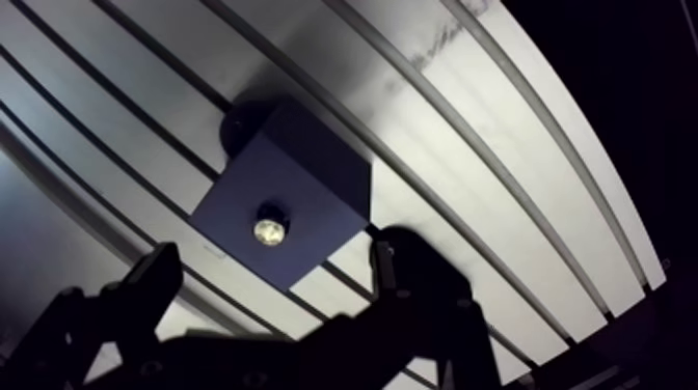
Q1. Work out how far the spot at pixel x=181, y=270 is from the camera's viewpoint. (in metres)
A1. Approx. 0.168 m.

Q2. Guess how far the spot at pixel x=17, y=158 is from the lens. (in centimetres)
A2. Approx. 27.7 cm.

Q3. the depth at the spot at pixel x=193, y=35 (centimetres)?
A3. Approx. 22.8 cm.

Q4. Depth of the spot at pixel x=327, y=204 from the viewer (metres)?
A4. Approx. 0.205 m.

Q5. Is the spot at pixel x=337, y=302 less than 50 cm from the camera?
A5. Yes.

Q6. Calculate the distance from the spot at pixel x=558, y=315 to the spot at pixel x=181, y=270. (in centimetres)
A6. Approx. 33.2 cm.

